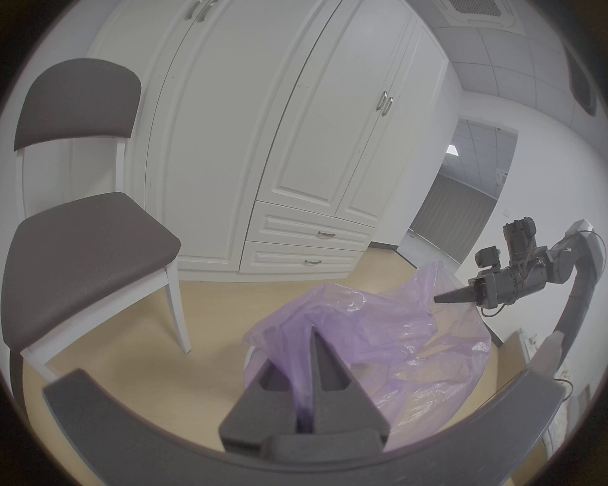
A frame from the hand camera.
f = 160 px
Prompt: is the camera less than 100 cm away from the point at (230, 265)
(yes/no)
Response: yes

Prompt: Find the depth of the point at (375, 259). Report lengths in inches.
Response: 71.7

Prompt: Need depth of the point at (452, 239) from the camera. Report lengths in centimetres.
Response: 432.7

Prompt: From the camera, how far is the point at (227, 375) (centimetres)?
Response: 41.9

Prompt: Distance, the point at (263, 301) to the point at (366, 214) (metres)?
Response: 0.733

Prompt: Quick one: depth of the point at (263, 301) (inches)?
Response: 30.1

